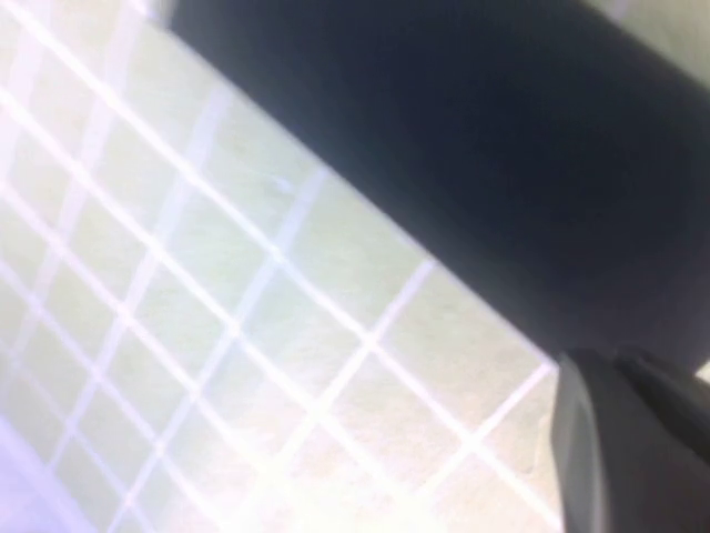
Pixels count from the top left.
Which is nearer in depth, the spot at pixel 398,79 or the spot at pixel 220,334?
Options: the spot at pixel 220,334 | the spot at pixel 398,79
the spot at pixel 398,79
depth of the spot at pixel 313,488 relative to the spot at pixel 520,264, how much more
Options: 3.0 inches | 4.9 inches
3.0 inches
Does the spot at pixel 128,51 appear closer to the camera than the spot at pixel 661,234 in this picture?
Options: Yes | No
No
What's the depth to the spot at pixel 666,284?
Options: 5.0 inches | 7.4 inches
7.4 inches
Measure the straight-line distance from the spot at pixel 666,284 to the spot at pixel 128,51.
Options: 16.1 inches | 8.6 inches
8.6 inches
